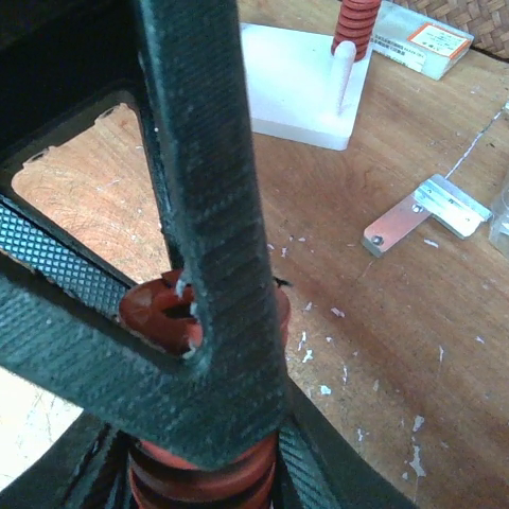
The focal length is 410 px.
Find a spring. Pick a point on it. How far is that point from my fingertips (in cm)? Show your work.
Where the fingertips would meet: pixel (204, 394), depth ≈ 9.6 cm
Spring: pixel (363, 18), depth ≈ 31.8 cm
Forward = object depth − fingertip depth = 31.8 − 9.6 = 22.2 cm
Right of the fingertips ≈ 12.6 cm
Down from the fingertips ≈ -21.5 cm
Distance = √(forward² + right² + down²) = √(22.2² + 12.6² + (-21.5)²) = 33.4 cm
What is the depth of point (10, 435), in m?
0.24
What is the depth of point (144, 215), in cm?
30.6
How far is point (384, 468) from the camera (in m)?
0.21
